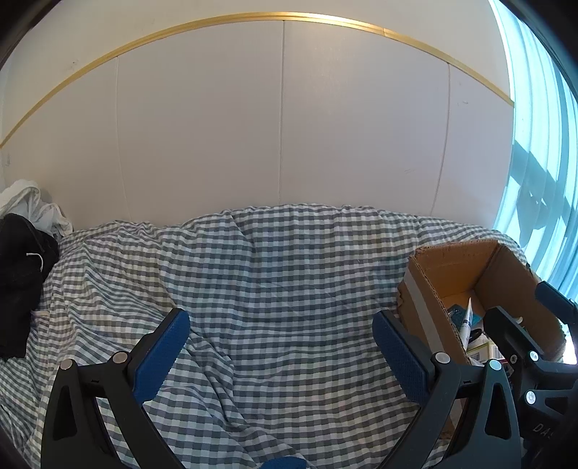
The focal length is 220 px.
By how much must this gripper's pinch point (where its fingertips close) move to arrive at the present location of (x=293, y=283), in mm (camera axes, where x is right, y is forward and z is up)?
(24, 263, -30)

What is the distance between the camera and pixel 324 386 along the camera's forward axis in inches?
10.98

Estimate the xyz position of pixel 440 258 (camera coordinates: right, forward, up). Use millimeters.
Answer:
(265, 299, -19)

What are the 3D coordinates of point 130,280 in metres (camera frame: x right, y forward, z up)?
(-0.297, 0.364, -0.067)

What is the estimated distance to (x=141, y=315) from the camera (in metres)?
0.291

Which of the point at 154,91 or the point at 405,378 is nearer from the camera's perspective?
the point at 405,378

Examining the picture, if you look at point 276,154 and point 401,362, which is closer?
point 401,362

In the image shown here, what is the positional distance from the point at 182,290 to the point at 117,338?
0.150m

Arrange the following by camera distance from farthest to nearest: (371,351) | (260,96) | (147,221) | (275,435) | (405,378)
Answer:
(147,221) → (260,96) → (371,351) → (275,435) → (405,378)

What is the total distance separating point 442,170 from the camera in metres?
0.418

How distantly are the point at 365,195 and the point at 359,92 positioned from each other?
22.8cm

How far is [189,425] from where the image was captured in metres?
0.177

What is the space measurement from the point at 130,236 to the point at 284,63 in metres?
0.469

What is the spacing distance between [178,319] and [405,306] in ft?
1.131

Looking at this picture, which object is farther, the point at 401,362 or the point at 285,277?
the point at 285,277

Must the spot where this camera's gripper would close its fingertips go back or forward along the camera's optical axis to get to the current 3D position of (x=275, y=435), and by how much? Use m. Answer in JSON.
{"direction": "forward", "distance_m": 0.080}

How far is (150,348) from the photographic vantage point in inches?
2.78

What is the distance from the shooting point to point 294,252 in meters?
0.402

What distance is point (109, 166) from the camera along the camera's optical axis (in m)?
0.412

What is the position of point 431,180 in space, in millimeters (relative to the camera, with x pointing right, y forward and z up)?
(369, 435, 162)

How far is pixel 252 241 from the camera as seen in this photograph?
411 mm

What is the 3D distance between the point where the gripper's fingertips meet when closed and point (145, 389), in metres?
0.090

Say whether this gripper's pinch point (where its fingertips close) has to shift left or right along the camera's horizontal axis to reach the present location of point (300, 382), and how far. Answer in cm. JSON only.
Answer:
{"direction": "right", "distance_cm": 3.0}

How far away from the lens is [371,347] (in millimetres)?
321

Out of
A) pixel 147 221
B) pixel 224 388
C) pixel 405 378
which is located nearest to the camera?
pixel 405 378

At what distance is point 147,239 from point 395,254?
0.490 metres

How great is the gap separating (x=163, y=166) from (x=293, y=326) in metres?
0.431
